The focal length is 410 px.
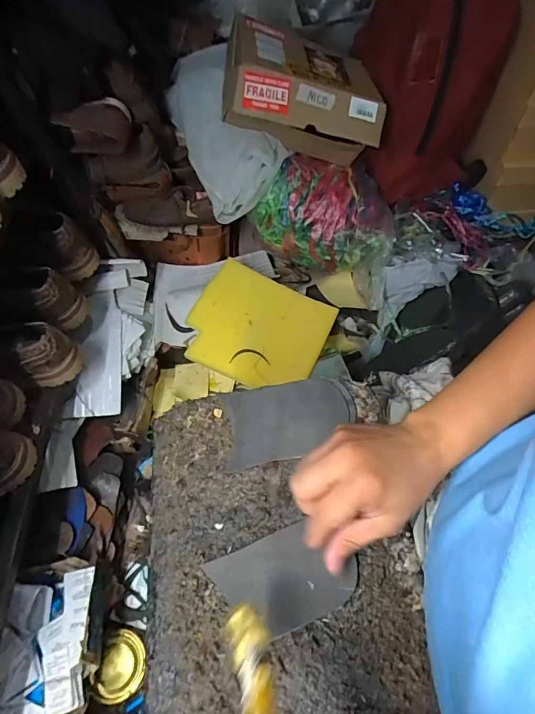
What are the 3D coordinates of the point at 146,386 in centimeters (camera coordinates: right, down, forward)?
(-25.6, 6.2, 87.5)

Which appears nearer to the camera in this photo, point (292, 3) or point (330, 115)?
point (330, 115)

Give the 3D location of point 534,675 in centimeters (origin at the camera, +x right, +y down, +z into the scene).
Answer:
(14.5, 17.2, 22.4)

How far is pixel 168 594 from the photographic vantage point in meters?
0.38

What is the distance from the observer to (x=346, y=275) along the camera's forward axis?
0.94 meters

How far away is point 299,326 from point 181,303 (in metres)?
0.29

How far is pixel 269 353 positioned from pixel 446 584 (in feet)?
1.86

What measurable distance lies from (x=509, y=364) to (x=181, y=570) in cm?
34.2

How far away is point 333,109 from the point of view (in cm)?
68.0

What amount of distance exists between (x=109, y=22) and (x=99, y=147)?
17.5cm

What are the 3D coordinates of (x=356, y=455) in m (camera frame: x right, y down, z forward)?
(0.066, 0.073, 0.308)

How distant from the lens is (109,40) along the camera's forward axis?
64.4 centimetres

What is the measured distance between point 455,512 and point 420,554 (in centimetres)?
6.0

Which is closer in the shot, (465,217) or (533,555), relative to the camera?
(533,555)

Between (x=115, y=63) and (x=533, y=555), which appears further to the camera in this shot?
(x=115, y=63)

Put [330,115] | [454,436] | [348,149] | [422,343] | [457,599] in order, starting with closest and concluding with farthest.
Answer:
[457,599], [454,436], [330,115], [348,149], [422,343]

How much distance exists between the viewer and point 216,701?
338 mm

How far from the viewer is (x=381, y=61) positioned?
2.539ft

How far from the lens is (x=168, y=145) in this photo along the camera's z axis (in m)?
0.83

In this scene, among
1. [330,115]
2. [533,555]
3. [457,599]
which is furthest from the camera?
[330,115]

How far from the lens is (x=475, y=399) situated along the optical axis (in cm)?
33.4

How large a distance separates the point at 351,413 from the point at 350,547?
12.5 centimetres

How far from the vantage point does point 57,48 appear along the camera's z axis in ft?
1.92
